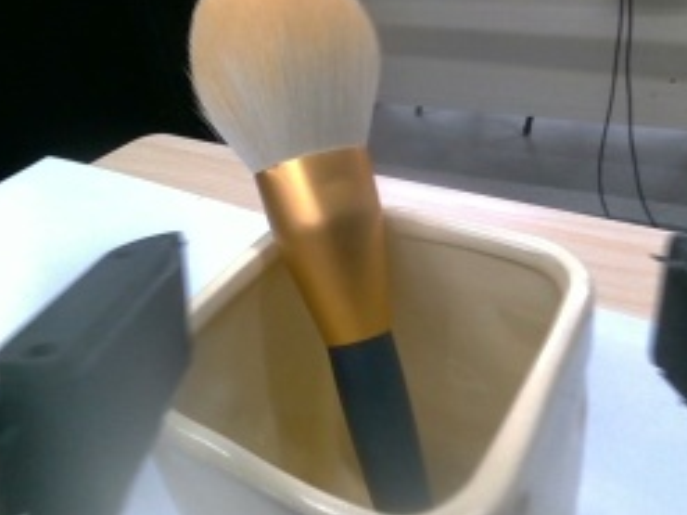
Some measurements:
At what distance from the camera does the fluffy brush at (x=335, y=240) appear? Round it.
The depth of the fluffy brush at (x=335, y=240) is 6 inches.
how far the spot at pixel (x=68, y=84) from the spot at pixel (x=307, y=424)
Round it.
The direct distance between the spot at pixel (x=68, y=84) and the spot at pixel (x=307, y=424) works out to 54 inches.
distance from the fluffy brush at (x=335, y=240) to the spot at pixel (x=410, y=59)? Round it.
The real-world distance between the fluffy brush at (x=335, y=240) and the spot at pixel (x=410, y=59) is approximately 58 inches.
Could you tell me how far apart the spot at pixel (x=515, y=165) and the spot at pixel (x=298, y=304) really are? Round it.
distance from the spot at pixel (x=515, y=165) to the spot at pixel (x=298, y=304) is roughly 64 inches
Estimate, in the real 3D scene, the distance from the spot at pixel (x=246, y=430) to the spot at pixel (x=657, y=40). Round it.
A straight line from the spot at pixel (x=246, y=430) to the spot at pixel (x=657, y=40) would be 51 inches long.
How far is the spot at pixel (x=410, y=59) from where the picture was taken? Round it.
Relative to the camera, the spot at pixel (x=410, y=59) sits at a depth of 60 inches.
